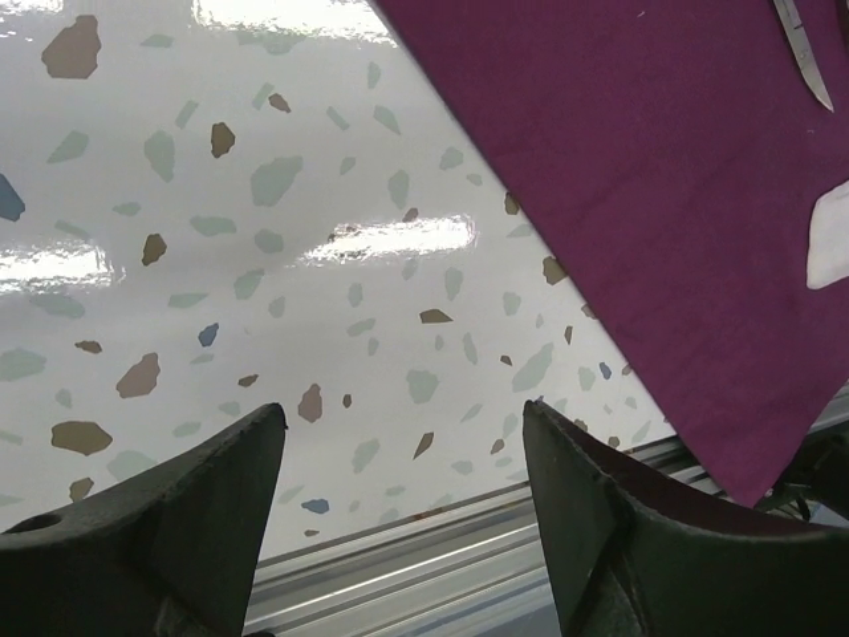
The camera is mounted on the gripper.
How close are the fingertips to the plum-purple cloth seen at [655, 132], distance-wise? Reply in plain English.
The gap from the gripper tips to the plum-purple cloth seen at [655, 132] is around 21.5cm.
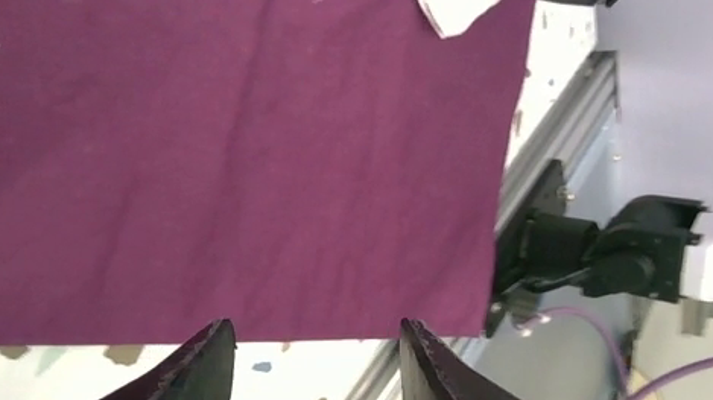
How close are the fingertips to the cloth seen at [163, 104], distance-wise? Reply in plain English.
The gap from the gripper tips to the cloth seen at [163, 104] is around 14.4cm.
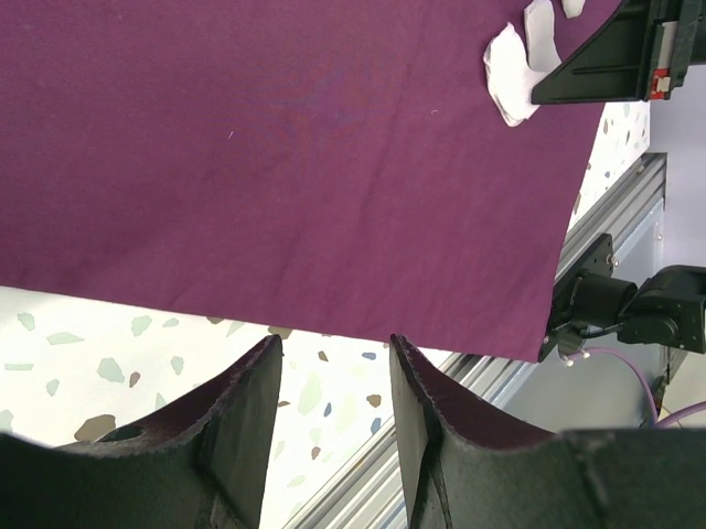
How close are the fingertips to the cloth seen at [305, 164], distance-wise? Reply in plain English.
The gap from the gripper tips to the cloth seen at [305, 164] is around 15.0cm.
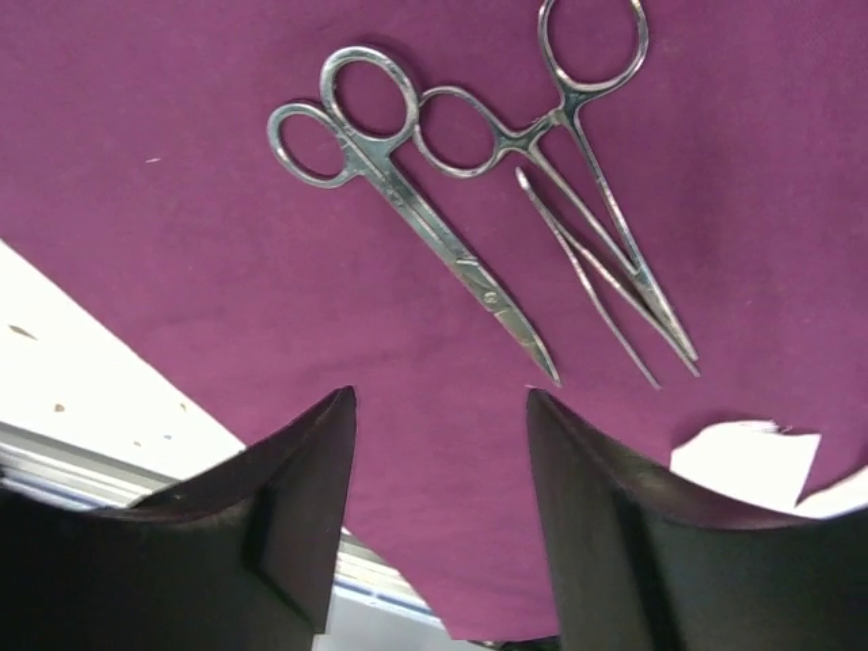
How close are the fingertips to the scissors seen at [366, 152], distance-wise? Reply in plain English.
The gap from the gripper tips to the scissors seen at [366, 152] is around 7.5cm.
